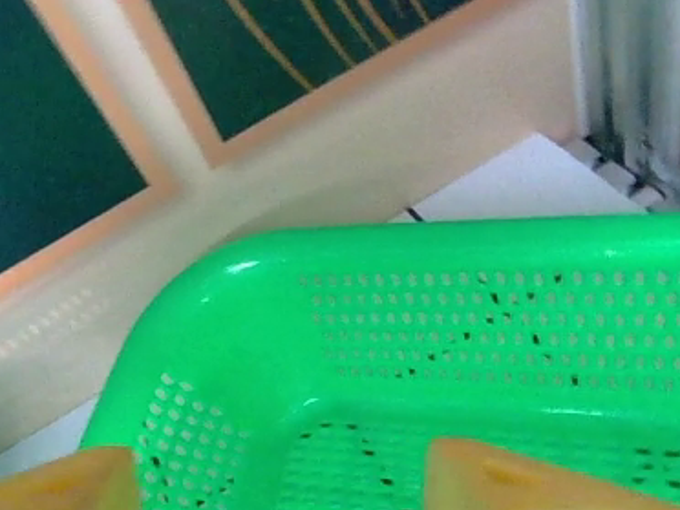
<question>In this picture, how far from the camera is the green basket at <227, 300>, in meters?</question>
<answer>approx. 0.324 m</answer>
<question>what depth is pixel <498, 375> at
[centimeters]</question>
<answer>approx. 34.1 cm</answer>
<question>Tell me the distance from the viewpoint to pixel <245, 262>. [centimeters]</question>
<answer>approx. 32.2 cm</answer>
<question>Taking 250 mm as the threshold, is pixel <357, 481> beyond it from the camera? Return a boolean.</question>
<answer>true</answer>
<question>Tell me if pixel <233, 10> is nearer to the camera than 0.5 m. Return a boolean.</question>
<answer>true</answer>
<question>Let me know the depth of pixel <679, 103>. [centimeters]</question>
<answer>approx. 42.3 cm</answer>
